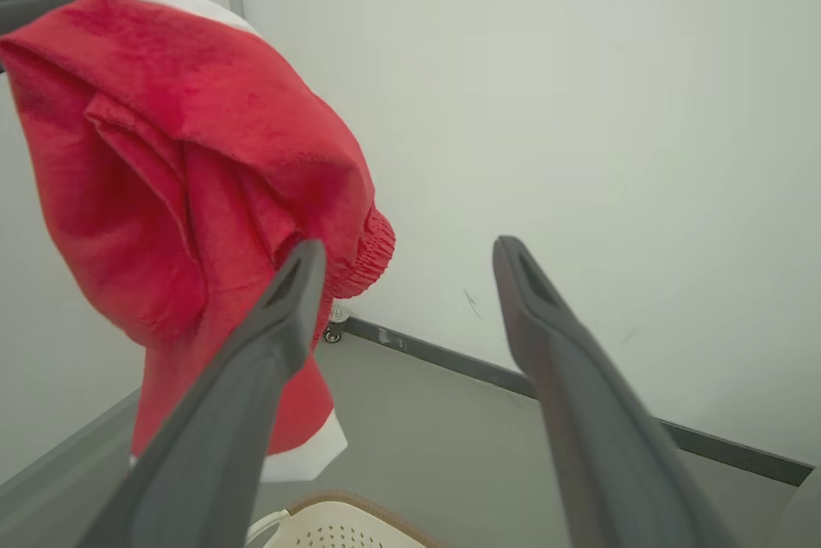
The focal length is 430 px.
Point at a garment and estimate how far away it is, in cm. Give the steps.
Location: (178, 141)
Opposite edges: (70, 269), (364, 159)
Apparent size = √((364 − 70)² + (269 − 159)²) = 314 px
True size ≈ 10.4 cm
Distance = focal length × true size / apparent size = 430 × 10.4 / 314 = 14.2 cm
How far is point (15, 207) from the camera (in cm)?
56.3
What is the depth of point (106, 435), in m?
0.726
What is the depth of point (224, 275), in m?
0.154
